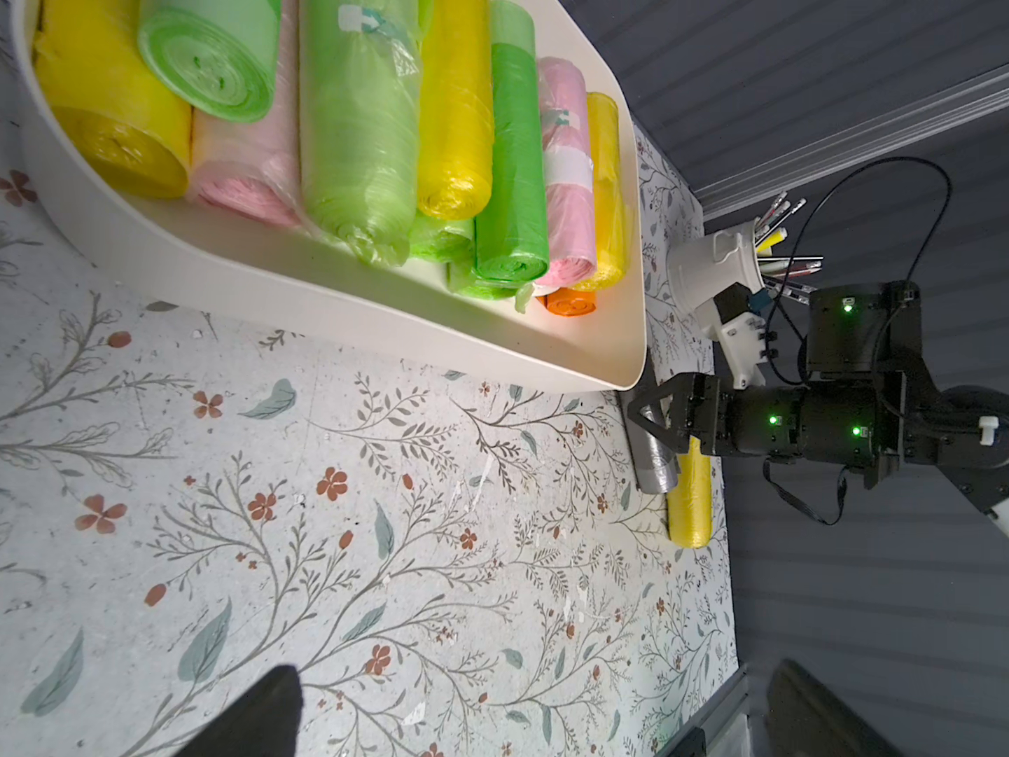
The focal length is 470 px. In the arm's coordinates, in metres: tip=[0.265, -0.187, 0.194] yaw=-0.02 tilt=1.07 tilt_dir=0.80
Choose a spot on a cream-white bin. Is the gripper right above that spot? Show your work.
Cream-white bin: at (201, 258)
Where the gripper would land: (210, 607)
Gap right in the image ≈ -0.042 m
Gap up in the image ≈ 0.107 m
Image right, in the arm's axes = (cos(yaw), sin(yaw)) = (cos(-0.02), sin(-0.02)) = (1.000, -0.020)
Image up, in the arm's axes = (-sin(yaw), cos(yaw)) = (0.020, 1.000)
Move = gap right × image right + gap up × image up = -0.042 × (1.000, -0.020) + 0.107 × (0.020, 1.000) = (-0.040, 0.108) m
New position = tip + move = (0.265, -0.187) + (-0.040, 0.108) = (0.225, -0.079) m
Distance to move = √((-0.040)² + 0.108²) = 0.115 m
Lined up (within 0.02 m)? 0.115 ≥ 0.02, so no
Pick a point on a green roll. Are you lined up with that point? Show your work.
Green roll: at (206, 42)
Where the gripper would land: (210, 607)
Gap right in the image ≈ -0.050 m
Gap up in the image ≈ 0.179 m
Image right, in the arm's axes = (cos(yaw), sin(yaw)) = (cos(-0.02), sin(-0.02)) = (1.000, -0.020)
Image up, in the arm's axes = (-sin(yaw), cos(yaw)) = (0.020, 1.000)
Move = gap right × image right + gap up × image up = -0.050 × (1.000, -0.020) + 0.179 × (0.020, 1.000) = (-0.046, 0.180) m
New position = tip + move = (0.265, -0.187) + (-0.046, 0.180) = (0.219, -0.007) m
Distance to move = √((-0.046)² + 0.180²) = 0.186 m
Lined up (within 0.02 m)? 0.186 ≥ 0.02, so no
